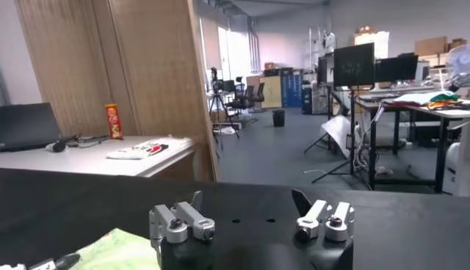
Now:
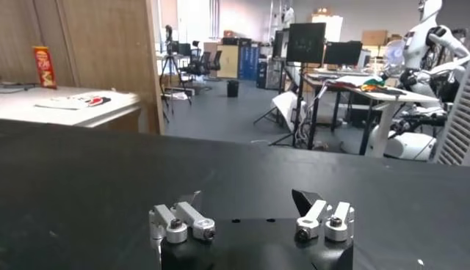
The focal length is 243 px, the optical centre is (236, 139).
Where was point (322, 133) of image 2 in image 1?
[383, 157]
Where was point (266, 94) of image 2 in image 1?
[314, 119]
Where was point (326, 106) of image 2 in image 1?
[384, 126]
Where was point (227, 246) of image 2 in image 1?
on the gripper
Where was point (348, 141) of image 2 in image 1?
[417, 164]
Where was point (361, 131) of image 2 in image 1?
[433, 152]
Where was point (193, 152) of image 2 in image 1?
[254, 200]
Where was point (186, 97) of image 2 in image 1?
[234, 131]
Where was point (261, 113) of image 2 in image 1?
[310, 141]
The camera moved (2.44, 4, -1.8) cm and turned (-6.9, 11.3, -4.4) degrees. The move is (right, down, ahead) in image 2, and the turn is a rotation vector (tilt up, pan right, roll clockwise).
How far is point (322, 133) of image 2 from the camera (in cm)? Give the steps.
In image 1: (383, 157)
Lens distortion: small
Without the rotation = (383, 157) rotated by (6.9, -11.3, 4.4) degrees = (323, 136)
Disparity in y = 136 - 133 = 3 px, too small to triangulate
Estimated depth: about 312.7 cm
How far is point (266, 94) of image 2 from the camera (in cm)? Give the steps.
In image 1: (314, 119)
Lens distortion: small
Without the rotation = (314, 119) rotated by (6.9, -11.3, 4.4) degrees = (267, 95)
Disparity in x = 267 - 266 = 1 px, too small to triangulate
Estimated depth: about 558.4 cm
